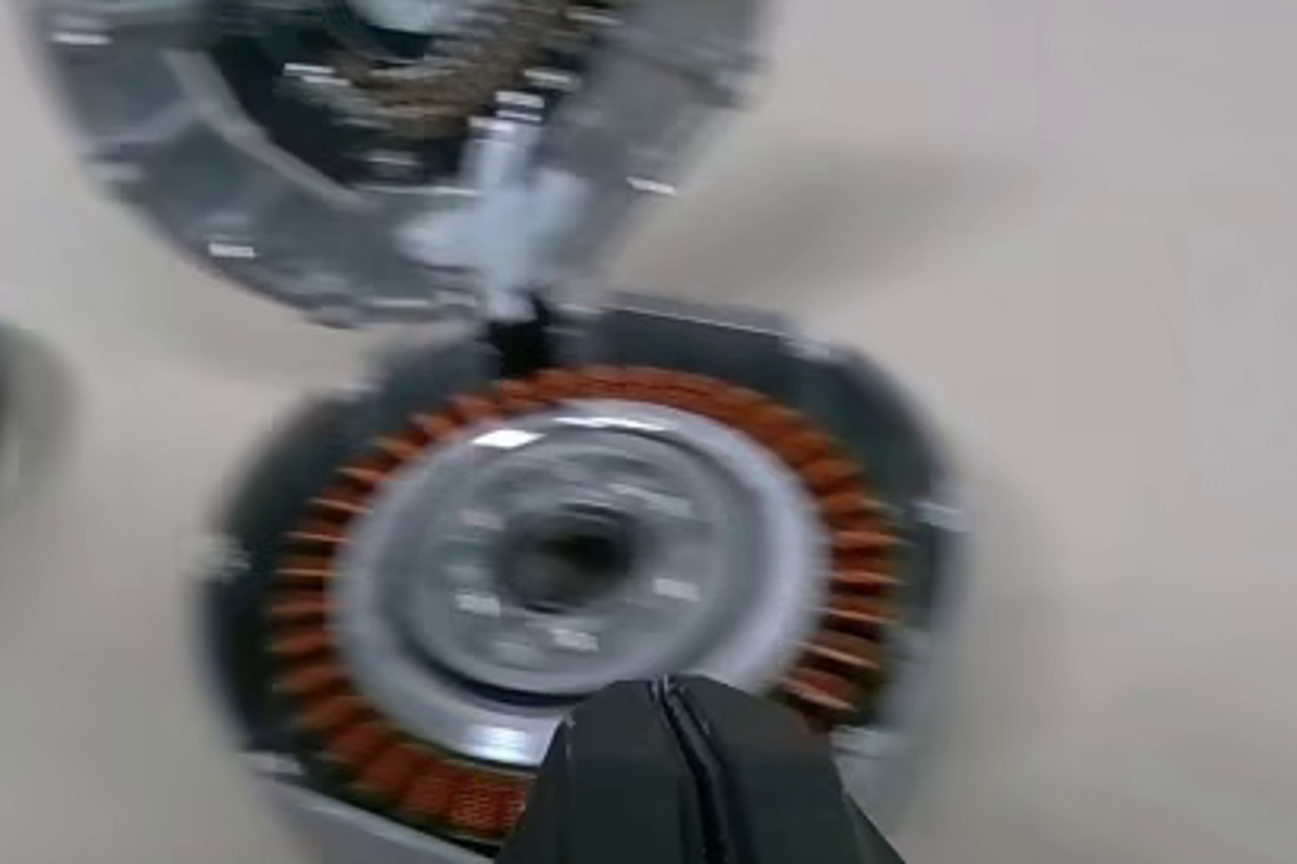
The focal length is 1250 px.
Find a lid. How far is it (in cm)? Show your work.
Position in the image: (393, 61)
Endpoints: (55, 74), (748, 74)
Size in the image = 748 - 55 = 693 px
Actual size ≈ 8.9 cm
Depth = focal length × actual size / size in the image = 1250 × 8.9 / 693 = 16.1 cm
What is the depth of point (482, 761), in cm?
13.8
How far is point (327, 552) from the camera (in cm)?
16.4
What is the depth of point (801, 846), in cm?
7.1
